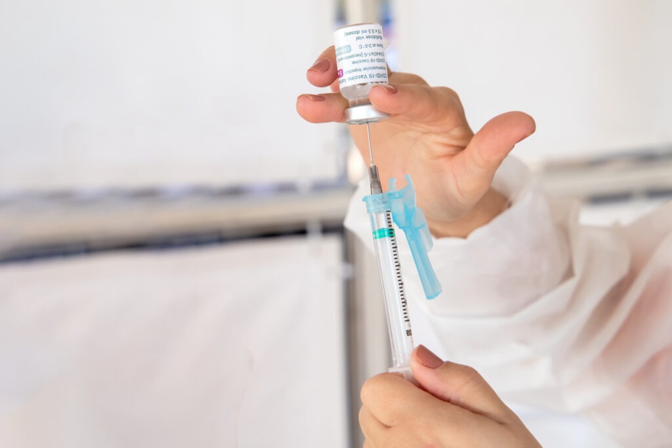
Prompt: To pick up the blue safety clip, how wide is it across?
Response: 0.011 m

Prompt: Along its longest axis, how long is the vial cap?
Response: 0.019 m

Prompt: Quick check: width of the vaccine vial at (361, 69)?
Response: 0.021 m

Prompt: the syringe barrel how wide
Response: 0.009 m

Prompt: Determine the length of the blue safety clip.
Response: 0.056 m

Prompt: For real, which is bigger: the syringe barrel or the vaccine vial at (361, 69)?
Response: the syringe barrel

